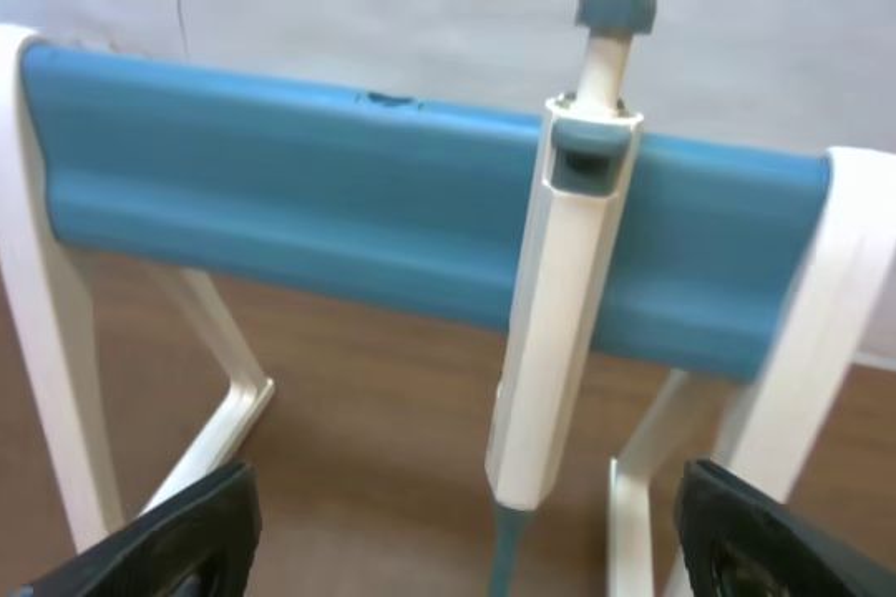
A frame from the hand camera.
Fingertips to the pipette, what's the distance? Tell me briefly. The gap is 6.8 centimetres.
